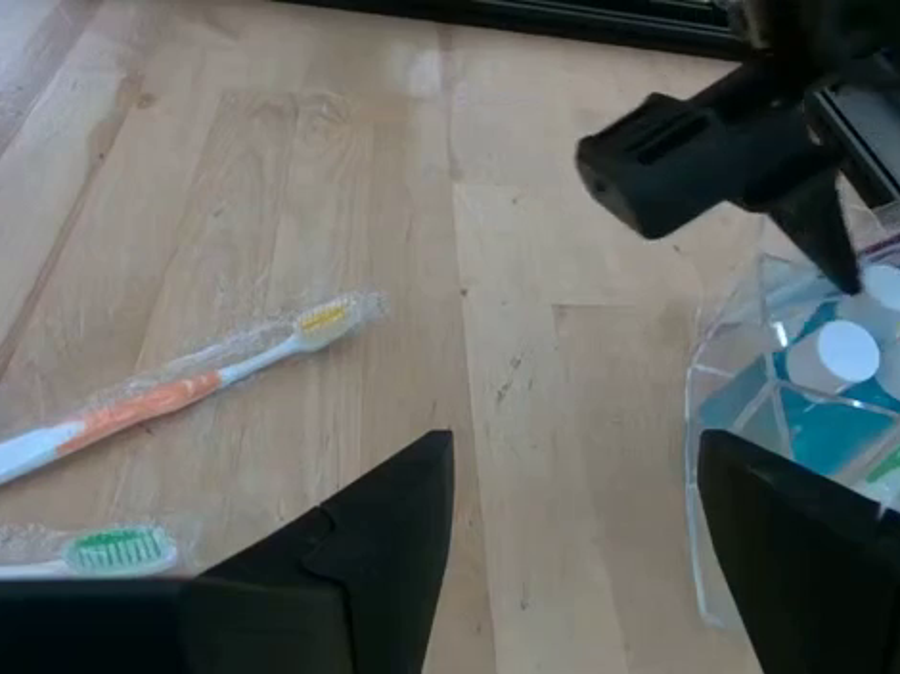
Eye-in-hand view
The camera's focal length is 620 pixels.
From the camera's view, does the white cap at (833, 357) add to the count of things on the gripper's right side? Yes.
If a hand at the photo's centre reaches for the white cap at (833, 357), does it go left or right? Right.
